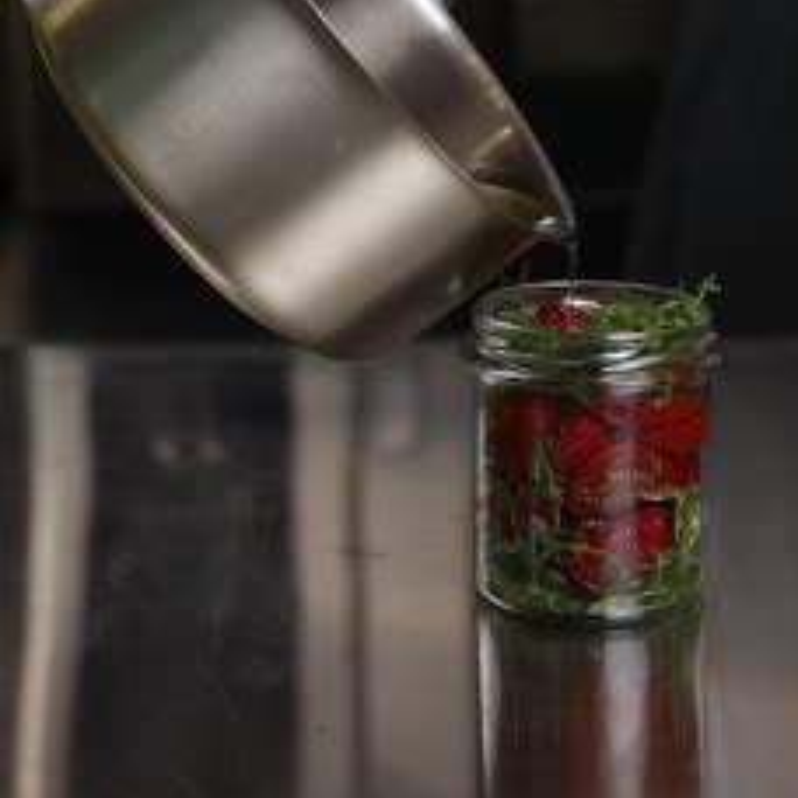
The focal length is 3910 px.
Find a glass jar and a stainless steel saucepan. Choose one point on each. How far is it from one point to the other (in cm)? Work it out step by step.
Glass jar: pixel (593, 449), depth: about 135.9 cm
Stainless steel saucepan: pixel (288, 78), depth: about 129.7 cm
Gap across the image: about 16.5 cm
Depth gap = 135.9 - 129.7 = 6.2 cm
Straight-line distance = sqrt(gap across the image^2 + depth gap^2) = sqrt(16.5^2 + 6.2^2) = 17.6 cm
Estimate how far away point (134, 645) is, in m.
1.343
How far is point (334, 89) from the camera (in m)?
1.292
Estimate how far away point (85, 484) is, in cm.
154.6
